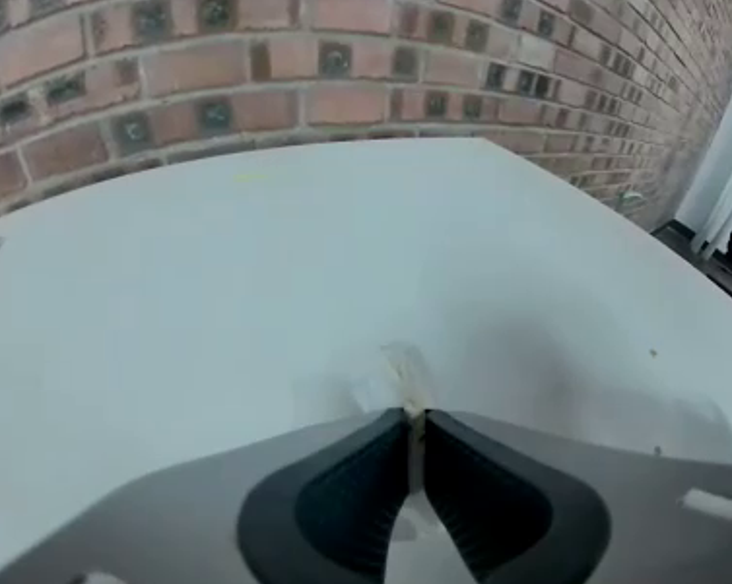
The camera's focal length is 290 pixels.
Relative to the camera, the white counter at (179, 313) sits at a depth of 16 cm.
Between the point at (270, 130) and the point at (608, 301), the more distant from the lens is the point at (270, 130).
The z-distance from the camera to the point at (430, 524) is 11 cm.
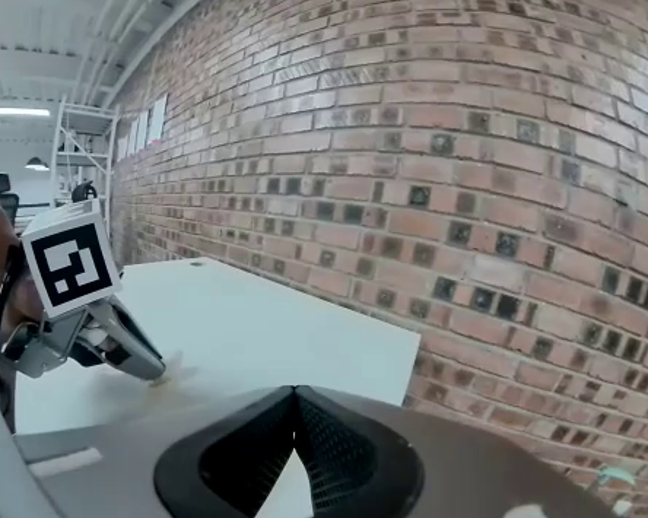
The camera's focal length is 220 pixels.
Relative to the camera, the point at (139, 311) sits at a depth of 32 cm.
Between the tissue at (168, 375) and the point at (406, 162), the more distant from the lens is the point at (406, 162).
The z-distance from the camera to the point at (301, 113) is 57 cm.
